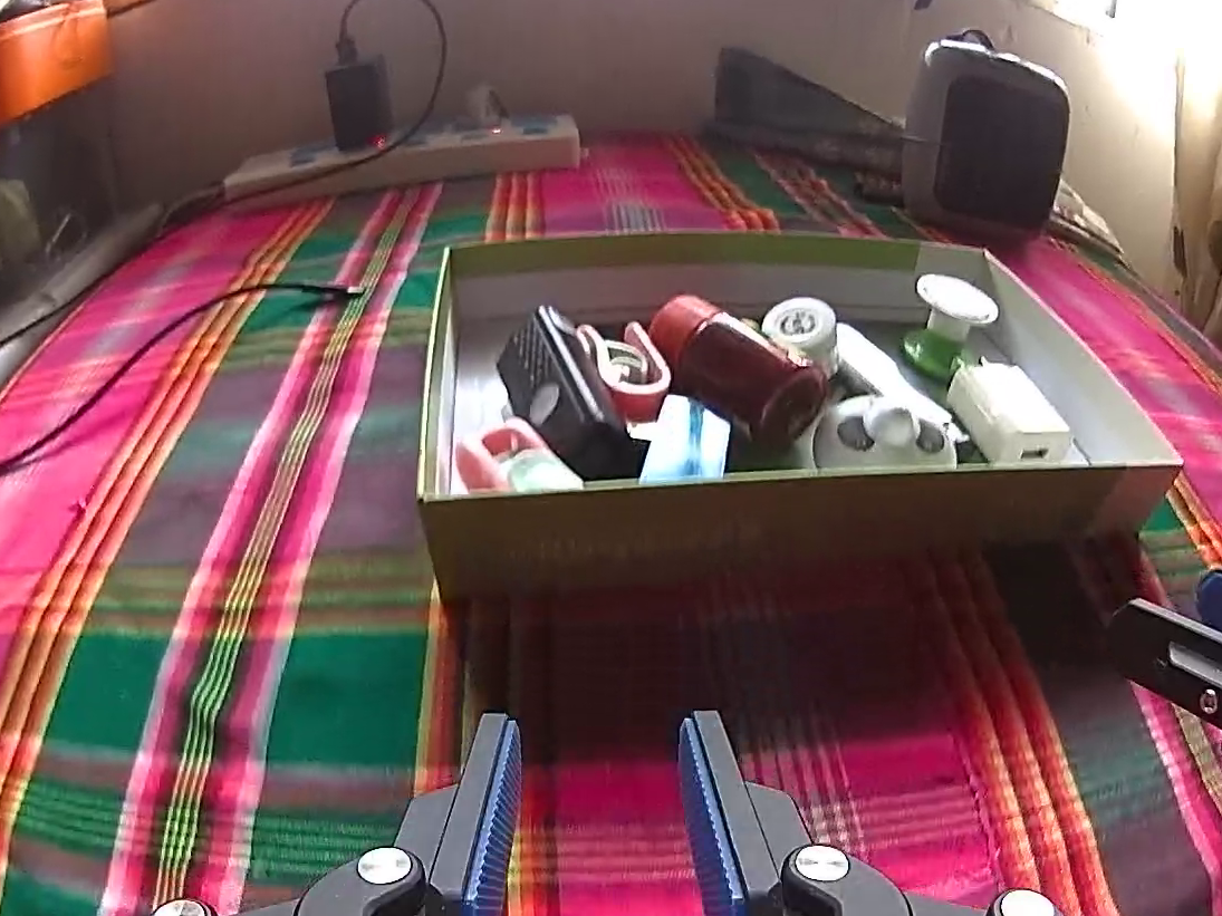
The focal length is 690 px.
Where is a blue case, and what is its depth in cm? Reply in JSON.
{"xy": [685, 446], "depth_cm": 19.0}
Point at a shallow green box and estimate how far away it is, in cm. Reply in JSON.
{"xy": [775, 530], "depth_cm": 16.4}
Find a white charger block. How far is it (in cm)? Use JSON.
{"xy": [1009, 413], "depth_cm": 20.0}
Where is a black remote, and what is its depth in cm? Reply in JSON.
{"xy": [557, 391], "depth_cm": 19.0}
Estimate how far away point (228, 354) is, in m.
0.262
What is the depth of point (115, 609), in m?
0.170
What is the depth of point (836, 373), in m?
0.241
